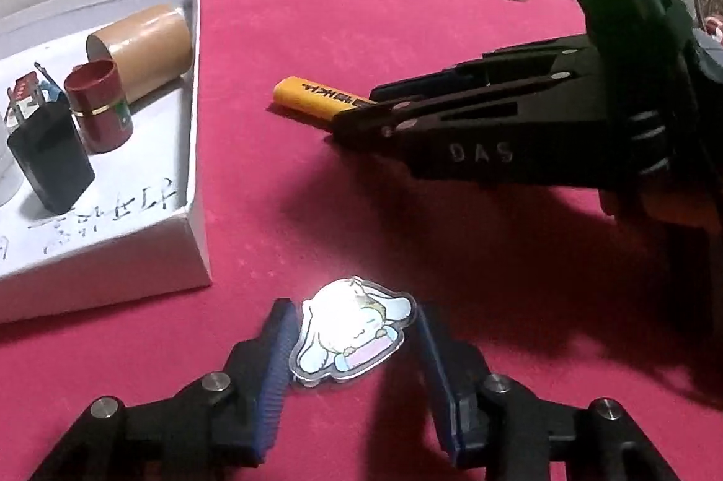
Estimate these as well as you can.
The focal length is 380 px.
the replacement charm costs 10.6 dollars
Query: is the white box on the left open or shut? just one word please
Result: open
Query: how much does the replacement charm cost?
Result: the replacement charm costs 10.6 dollars.
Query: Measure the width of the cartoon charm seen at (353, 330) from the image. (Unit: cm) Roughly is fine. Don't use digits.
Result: Three centimetres
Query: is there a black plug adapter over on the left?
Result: yes, there is
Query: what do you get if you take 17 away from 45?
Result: it's 28
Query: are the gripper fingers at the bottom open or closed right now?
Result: the gripper is open, with a gap between its two fingers.
